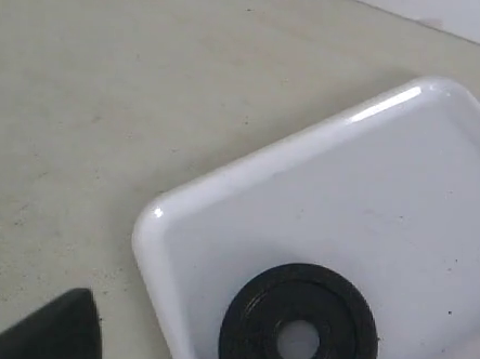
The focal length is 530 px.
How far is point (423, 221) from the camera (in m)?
0.37
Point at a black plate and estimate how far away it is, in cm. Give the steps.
Location: (298, 345)
Endpoints: (219, 347), (377, 347)
Apparent span = 377 − 219 = 158 px
True span ≈ 9.5 cm
Distance from the camera = focal length × true span / apparent span = 530 × 9.5 / 158 = 31.9 cm
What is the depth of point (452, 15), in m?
0.44
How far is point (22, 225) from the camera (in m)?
0.38
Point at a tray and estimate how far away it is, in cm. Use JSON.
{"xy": [410, 200], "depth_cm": 38.3}
